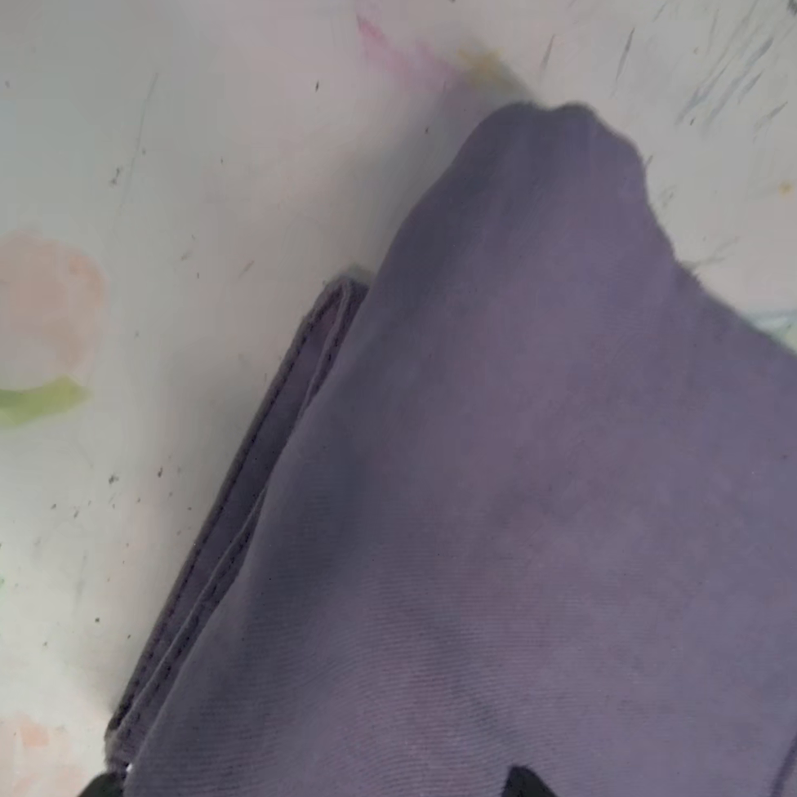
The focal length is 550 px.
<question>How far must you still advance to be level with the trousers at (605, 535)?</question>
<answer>The trousers at (605, 535): 2.7 in.</answer>
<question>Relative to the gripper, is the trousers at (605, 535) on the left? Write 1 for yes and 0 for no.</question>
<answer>0</answer>
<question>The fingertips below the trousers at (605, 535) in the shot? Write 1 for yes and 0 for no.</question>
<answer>1.</answer>
